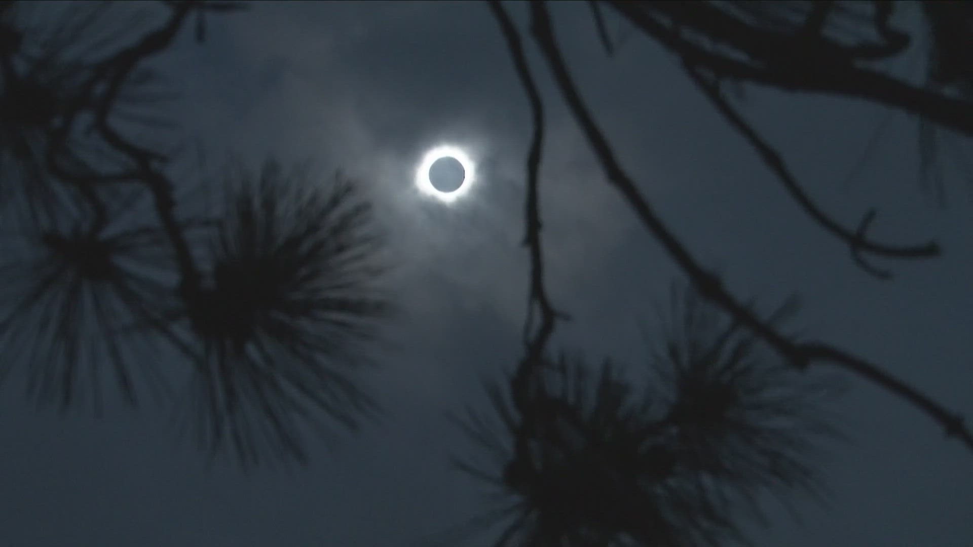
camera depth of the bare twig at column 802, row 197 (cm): 171
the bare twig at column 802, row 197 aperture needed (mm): 13
